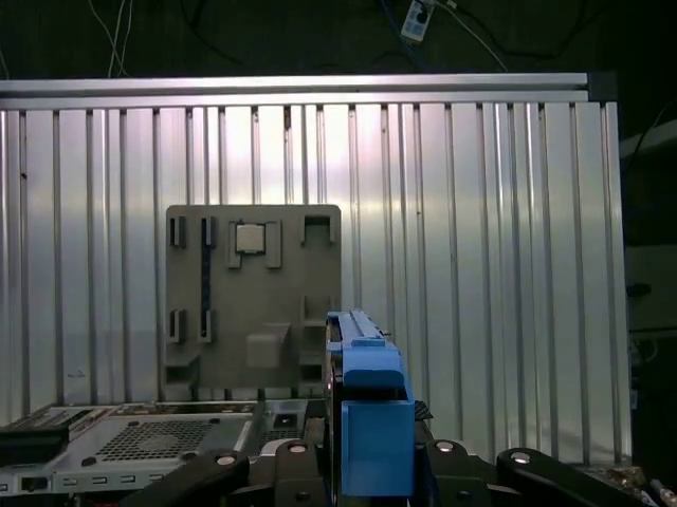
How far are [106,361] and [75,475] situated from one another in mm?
195

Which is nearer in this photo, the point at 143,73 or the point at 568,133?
the point at 568,133

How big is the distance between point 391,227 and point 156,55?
123.4 centimetres

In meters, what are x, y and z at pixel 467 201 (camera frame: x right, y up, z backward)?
(0.163, 0.071, -0.521)

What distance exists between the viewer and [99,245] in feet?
1.66

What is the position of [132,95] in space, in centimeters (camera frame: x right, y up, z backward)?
(-25.1, 20.1, -51.2)

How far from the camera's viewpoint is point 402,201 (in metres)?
0.52

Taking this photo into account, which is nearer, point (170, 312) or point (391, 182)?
point (170, 312)

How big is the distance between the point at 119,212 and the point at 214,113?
16.8 centimetres

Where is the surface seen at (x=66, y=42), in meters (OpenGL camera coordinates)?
(-0.882, 0.705, -1.355)

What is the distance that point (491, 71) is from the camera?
1391mm

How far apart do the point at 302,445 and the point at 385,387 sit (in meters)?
0.03

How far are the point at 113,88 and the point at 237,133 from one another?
0.16 m

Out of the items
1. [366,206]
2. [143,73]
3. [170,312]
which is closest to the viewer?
[170,312]

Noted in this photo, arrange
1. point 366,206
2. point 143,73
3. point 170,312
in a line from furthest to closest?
point 143,73, point 366,206, point 170,312

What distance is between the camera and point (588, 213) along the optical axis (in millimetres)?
526

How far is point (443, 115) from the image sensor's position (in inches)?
20.59

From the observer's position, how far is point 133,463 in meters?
0.34

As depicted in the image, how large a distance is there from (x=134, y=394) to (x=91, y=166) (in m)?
0.28

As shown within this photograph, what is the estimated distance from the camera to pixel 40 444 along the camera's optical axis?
0.35 m

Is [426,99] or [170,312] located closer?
[170,312]

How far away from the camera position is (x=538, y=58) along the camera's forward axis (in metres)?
1.40

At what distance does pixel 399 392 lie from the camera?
0.12 meters
